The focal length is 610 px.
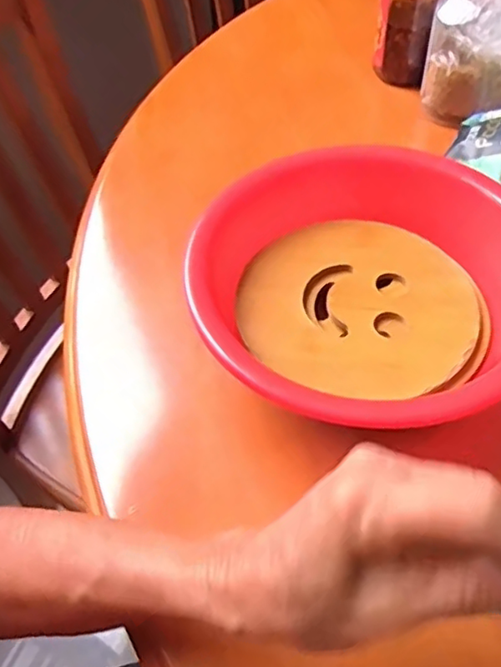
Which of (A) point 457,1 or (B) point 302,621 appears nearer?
(B) point 302,621

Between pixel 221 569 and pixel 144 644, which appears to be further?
pixel 144 644

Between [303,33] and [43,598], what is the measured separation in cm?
65.6

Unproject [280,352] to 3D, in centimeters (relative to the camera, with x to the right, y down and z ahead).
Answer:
(1.9, 1.2, 39.1)

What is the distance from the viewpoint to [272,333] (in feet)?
1.317

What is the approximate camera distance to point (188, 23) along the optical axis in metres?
1.052

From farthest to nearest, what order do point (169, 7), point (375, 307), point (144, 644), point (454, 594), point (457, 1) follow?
point (169, 7)
point (457, 1)
point (375, 307)
point (144, 644)
point (454, 594)

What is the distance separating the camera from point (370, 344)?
1.304 feet

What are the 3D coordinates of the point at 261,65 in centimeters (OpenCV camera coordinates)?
(1.3, -29.6, 66.0)

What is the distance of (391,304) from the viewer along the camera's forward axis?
41.8 centimetres

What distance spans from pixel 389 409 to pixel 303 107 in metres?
0.431

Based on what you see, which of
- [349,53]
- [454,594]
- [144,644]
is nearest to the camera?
[454,594]

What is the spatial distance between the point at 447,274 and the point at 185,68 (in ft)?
1.380

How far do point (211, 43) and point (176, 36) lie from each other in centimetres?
40.4

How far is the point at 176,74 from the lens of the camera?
0.675 m

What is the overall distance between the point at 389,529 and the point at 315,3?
0.740 m

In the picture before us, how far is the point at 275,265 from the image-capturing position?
43.9cm

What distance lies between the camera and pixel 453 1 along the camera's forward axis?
540 mm

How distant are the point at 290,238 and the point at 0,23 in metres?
0.488

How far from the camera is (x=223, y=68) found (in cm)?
65.4

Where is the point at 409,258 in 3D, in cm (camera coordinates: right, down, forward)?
(11.5, -5.5, 43.7)

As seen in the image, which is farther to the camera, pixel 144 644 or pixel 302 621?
pixel 144 644

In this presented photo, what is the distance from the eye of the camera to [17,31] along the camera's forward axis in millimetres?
715
